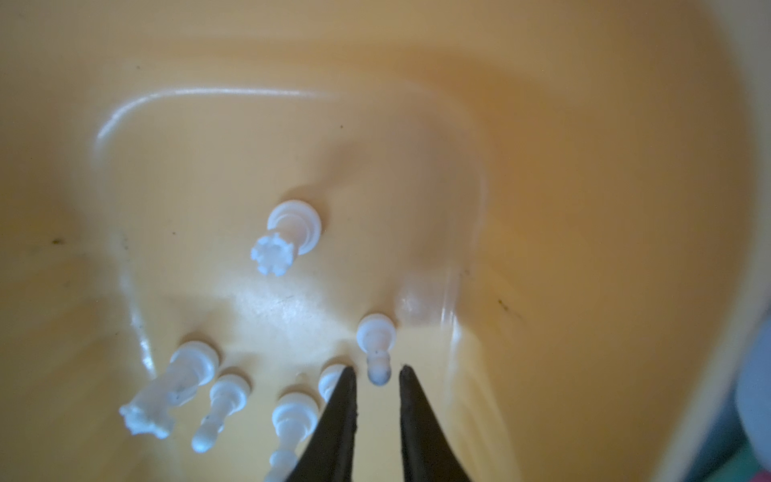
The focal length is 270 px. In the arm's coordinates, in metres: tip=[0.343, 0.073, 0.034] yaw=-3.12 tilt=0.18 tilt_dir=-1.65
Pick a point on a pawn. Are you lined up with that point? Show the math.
Pawn: at (231, 390)
Going straight down, the gripper lands at: (372, 382)
Gap right in the picture: about -0.058 m
Gap up in the picture: about -0.018 m
Picture right, in the arm's axes = (cos(yaw), sin(yaw)) = (cos(-3.12), sin(-3.12)) = (-1.000, -0.022)
Picture up, in the arm's axes = (-sin(yaw), cos(yaw)) = (0.022, -1.000)
Move = gap right * picture right + gap up * picture up = -0.058 * (-1.000, -0.022) + (-0.018) * (0.022, -1.000) = (0.058, 0.019) m
New position = tip + move = (0.343, 0.073) + (0.058, 0.019) = (0.401, 0.092) m
Distance to move = sqrt(0.058^2 + 0.019^2) = 0.061 m
Lined up (within 0.02 m)? 0.061 >= 0.02, so no
